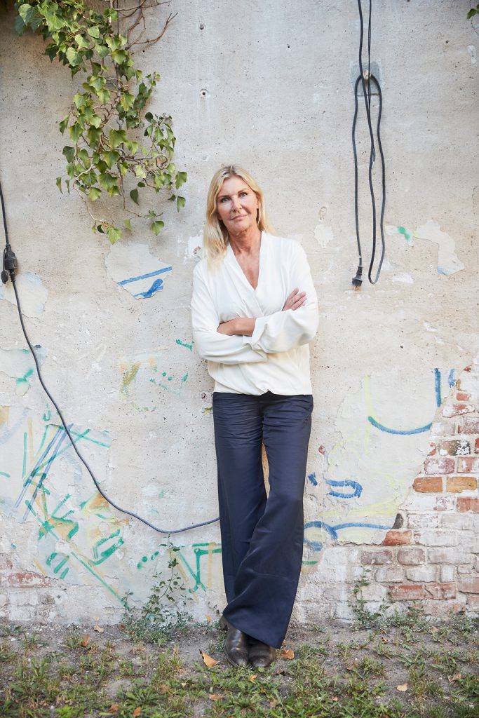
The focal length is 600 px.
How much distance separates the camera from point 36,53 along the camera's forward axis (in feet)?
10.0

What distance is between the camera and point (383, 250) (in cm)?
295

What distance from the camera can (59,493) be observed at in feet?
10.1

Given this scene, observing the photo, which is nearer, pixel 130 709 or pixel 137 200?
pixel 130 709

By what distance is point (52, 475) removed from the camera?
3.08 m

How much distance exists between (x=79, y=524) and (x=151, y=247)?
144cm

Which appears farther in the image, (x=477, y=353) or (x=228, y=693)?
(x=477, y=353)

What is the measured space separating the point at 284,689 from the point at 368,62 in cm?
283

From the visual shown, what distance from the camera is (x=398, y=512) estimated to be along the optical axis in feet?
9.62

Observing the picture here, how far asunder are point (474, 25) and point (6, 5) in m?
2.30

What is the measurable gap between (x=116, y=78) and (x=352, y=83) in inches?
45.4

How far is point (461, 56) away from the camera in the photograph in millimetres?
2873

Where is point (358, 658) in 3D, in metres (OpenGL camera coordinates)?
(0.51, -1.29, -2.62)

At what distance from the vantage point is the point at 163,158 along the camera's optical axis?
2.95 meters

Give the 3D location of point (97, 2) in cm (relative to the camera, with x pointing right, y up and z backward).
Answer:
(-71, 178, -302)

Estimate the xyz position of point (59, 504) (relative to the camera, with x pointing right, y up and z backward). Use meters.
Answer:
(-0.92, -0.74, -3.08)

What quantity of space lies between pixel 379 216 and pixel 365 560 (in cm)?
168

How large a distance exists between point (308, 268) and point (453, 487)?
127 centimetres

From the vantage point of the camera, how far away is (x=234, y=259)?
9.21ft

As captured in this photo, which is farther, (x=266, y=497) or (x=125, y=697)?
(x=266, y=497)

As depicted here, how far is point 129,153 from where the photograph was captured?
300cm
